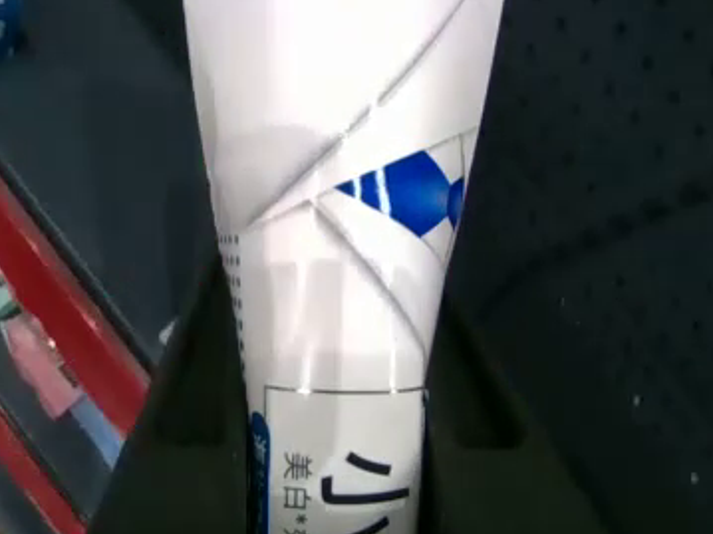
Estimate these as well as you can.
How much distance separates the camera from the surface at (x=569, y=84)? In cm, please. Just the number.
Answer: 44
Taking depth into account, what's the distance between the surface at (x=94, y=62) and the surface at (x=569, y=84)? In cm, please. Just the number.
Answer: 29
Distance between the surface at (x=584, y=435) and the surface at (x=169, y=12) please
In cm, please. Just the number.
Answer: 44
Find the depth of the surface at (x=110, y=401). In cm, please. Just the number.
Answer: 32
Checking: how far is the surface at (x=94, y=62) from my camera right now? In cm, please. Just the number.
Answer: 36
Pick the farther one: the surface at (x=584, y=435) or the surface at (x=169, y=12).
Answer: surface at (x=584, y=435)
Now determine: the surface at (x=12, y=326) or the surface at (x=706, y=175), which is farther from the camera?
Answer: surface at (x=12, y=326)
